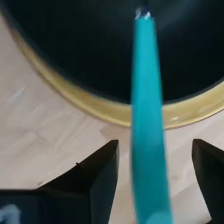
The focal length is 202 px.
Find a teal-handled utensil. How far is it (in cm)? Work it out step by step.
Position in the image: (147, 93)
Endpoints: (131, 116), (162, 114)
Apparent size = sqrt((162 - 131)^2 + (116 - 114)^2) = 31 px
True size ≈ 1.6 cm
Depth = focal length * true size / apparent size = 202 * 1.6 / 31 = 10.4 cm
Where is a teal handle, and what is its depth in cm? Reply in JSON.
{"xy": [150, 162], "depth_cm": 9.8}
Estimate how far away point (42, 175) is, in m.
0.223
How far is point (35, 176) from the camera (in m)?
0.221
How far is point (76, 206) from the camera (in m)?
0.051
